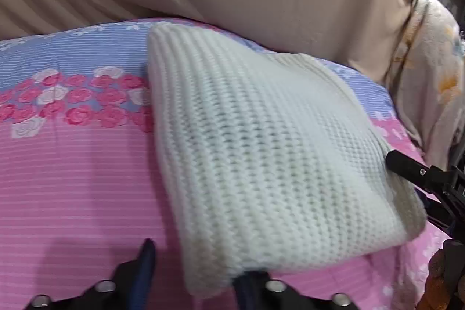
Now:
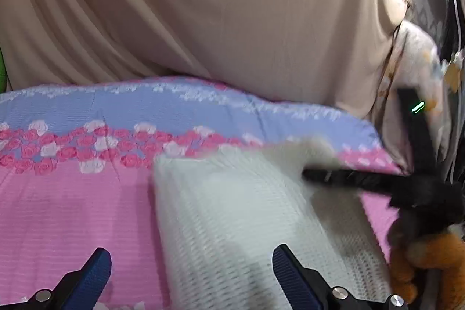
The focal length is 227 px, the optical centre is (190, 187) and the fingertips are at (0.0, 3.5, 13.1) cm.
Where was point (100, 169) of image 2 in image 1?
[35, 131]
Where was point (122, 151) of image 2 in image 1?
[71, 103]
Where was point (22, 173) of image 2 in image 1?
out of view
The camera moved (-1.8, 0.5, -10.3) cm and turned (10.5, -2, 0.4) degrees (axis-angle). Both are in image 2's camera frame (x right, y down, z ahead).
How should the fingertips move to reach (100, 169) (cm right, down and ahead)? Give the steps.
Match in image 1: (35, 131)
Lens distortion: too large to triangulate
Depth by eye ≈ 28.4 cm
Right of the camera ≈ -11.9 cm
Down from the camera ≈ -2.4 cm
From the fingertips = (right, down, depth) - fingertips = (-11.9, -2.4, 28.4) - (0.0, 3.5, 13.1) = (-11.9, -5.9, 15.3) cm
Between the fingers? no
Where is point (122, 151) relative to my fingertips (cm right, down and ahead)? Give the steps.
Match in image 1: (71, 103)
Lens distortion: too large to triangulate
Depth by eye ≈ 31.7 cm
Right of the camera ≈ -9.8 cm
Down from the camera ≈ -5.2 cm
From the fingertips = (right, down, depth) - fingertips = (-9.8, -5.2, 31.7) - (0.0, 3.5, 13.1) = (-9.8, -8.7, 18.6) cm
Between the fingers? no
